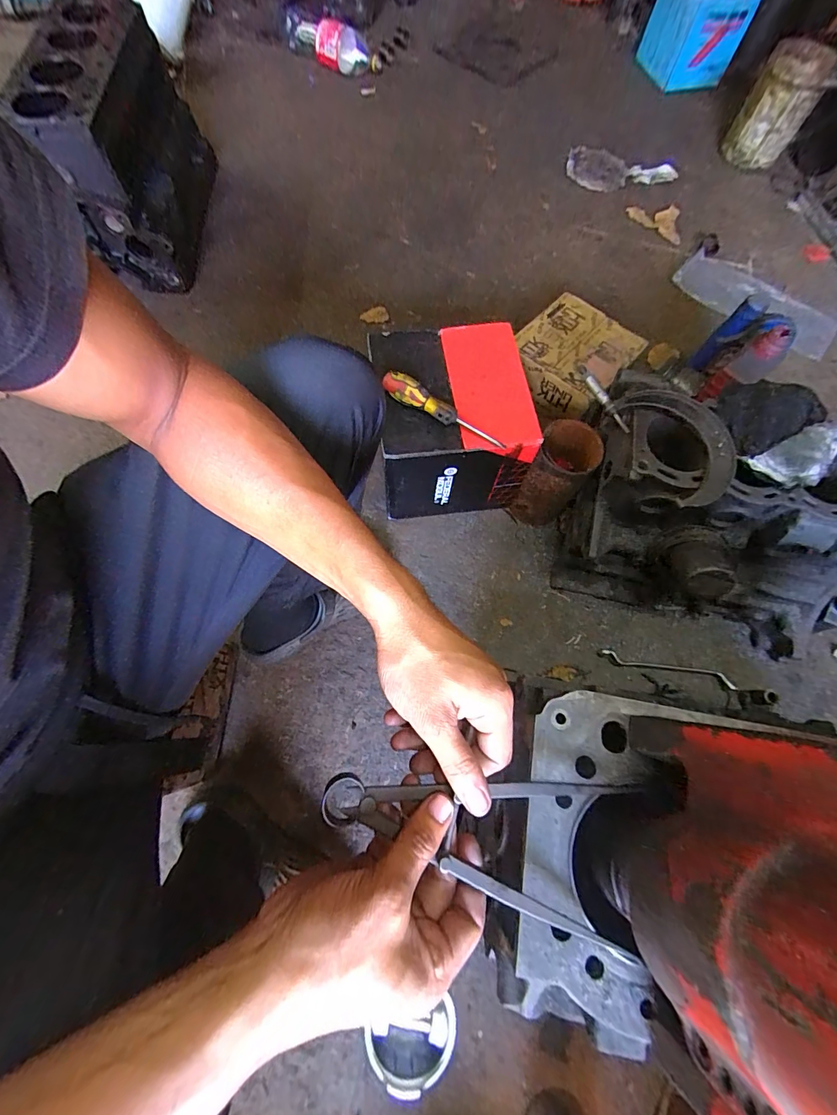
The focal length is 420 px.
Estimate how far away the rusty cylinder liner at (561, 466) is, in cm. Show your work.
Opposite edges: (584, 422), (534, 526)
Real size ≈ 19.8 cm
Apparent size = sqrt((584 - 534)^2 + (526 - 422)^2) = 115 px
Depth = focal length * real size / apparent size = 420 * 19.8 / 115 = 72.3 cm
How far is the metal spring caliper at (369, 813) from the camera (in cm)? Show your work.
Opposite edges: (321, 810), (639, 961)
Real size ≈ 22.3 cm
Apparent size = sqrt((639 - 321)^2 + (961 - 810)^2) = 352 px
Depth = focal length * real size / apparent size = 420 * 22.3 / 352 = 26.6 cm
